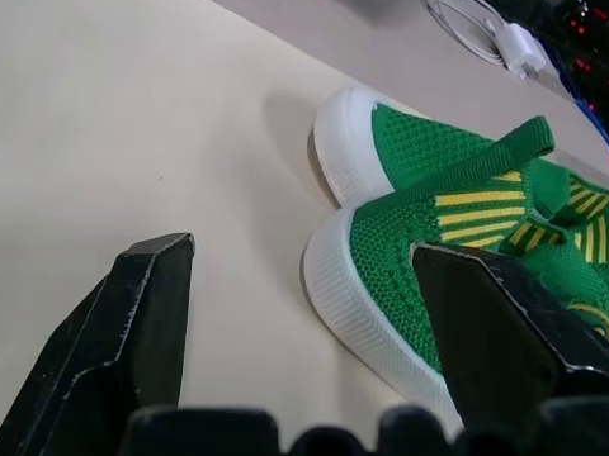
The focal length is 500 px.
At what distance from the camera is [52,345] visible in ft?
0.210

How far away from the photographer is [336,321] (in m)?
0.156

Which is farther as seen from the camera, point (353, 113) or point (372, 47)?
point (372, 47)

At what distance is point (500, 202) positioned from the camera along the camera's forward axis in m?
0.150

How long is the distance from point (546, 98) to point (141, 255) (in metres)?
0.538

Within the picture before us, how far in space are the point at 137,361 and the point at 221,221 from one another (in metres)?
0.105

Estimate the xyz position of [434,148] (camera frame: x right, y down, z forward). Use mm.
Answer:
(50, -31, 199)

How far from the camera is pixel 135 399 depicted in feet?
0.214

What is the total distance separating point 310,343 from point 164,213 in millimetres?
62

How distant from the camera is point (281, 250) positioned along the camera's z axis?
17.8 centimetres

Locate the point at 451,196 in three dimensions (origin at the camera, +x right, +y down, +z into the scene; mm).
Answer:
(42, -9, 148)

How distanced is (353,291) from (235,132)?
9.2cm

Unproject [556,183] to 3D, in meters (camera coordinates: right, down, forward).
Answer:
(0.102, -0.018, 0.210)

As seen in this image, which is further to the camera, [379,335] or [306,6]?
[306,6]

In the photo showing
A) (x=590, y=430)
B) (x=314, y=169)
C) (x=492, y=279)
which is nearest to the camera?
(x=590, y=430)

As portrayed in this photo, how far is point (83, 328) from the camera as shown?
0.066 metres

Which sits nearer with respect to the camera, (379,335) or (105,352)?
(105,352)

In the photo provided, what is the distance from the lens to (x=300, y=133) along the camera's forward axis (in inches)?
9.05

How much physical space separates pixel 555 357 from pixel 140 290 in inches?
2.24

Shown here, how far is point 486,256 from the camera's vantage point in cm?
8.6

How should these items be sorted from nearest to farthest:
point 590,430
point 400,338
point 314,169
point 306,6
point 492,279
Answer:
point 590,430, point 492,279, point 400,338, point 314,169, point 306,6

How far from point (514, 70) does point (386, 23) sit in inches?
6.38

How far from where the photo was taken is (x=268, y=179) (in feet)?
0.654
